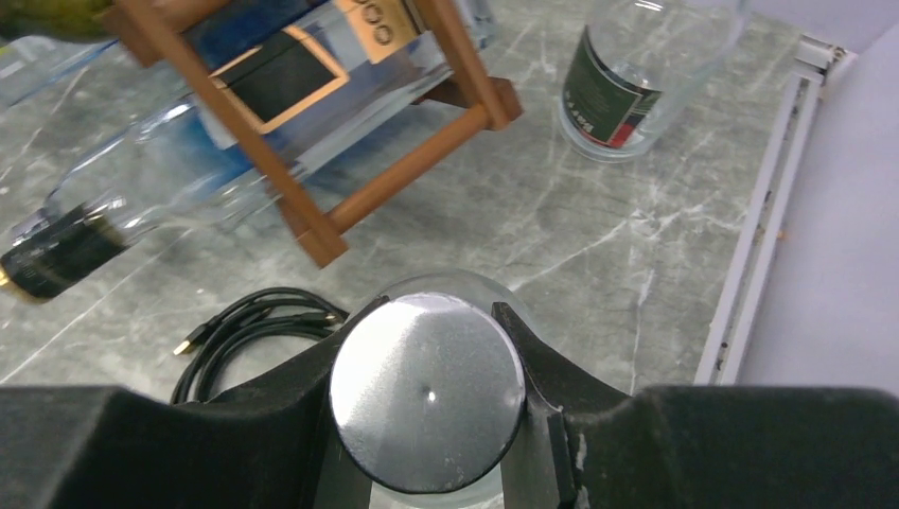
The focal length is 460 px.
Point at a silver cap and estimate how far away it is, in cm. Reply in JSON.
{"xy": [425, 375], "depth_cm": 8.1}
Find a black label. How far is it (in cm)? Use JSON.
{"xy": [76, 244], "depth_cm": 21.9}
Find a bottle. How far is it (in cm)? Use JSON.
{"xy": [653, 47], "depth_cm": 27.7}
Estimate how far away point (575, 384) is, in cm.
7.9
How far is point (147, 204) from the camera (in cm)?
22.2
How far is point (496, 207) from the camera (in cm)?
39.0
